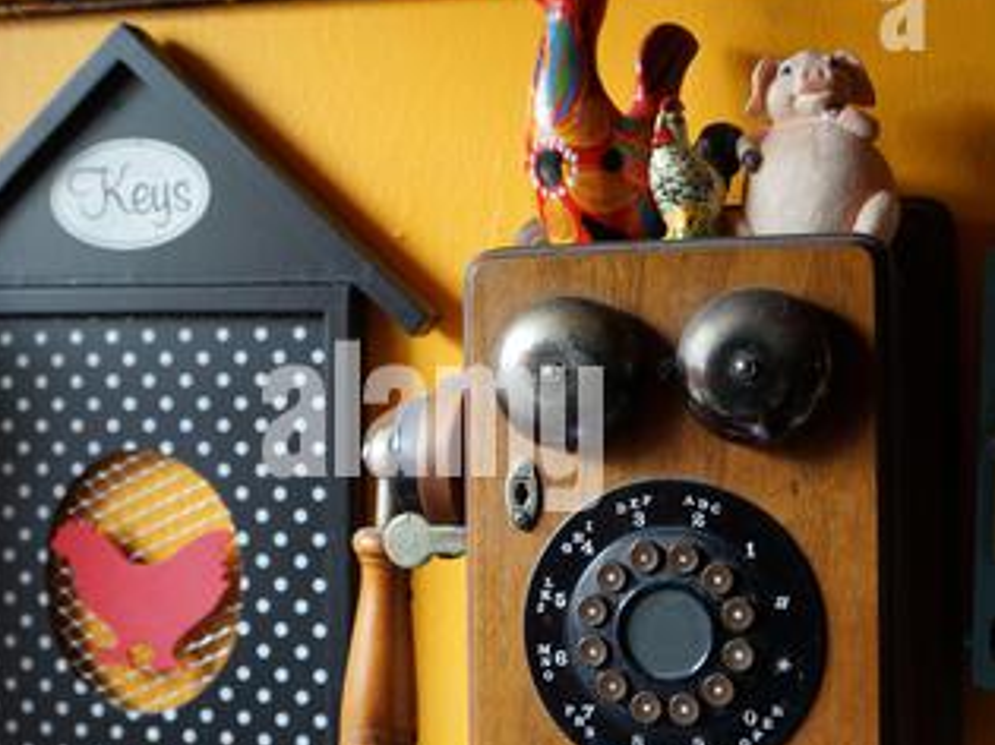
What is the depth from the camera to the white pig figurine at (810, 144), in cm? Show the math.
Edge pixels: (816, 50), (816, 234)
Real size across the view: about 9.7 cm
Size in pixels = 234 - 50 = 184 px
Focal length: about 1710 px
Distance = focal length * real size / size in pixels = 1710 * 9.7 / 184 = 90.1 cm
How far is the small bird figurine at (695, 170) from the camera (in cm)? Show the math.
Edge pixels: (681, 104), (664, 237)
Real size across the view: about 6.9 cm
Size in pixels = sqrt((681 - 664)^2 + (237 - 104)^2) = 134 px
Distance = focal length * real size / size in pixels = 1710 * 6.9 / 134 = 88.1 cm
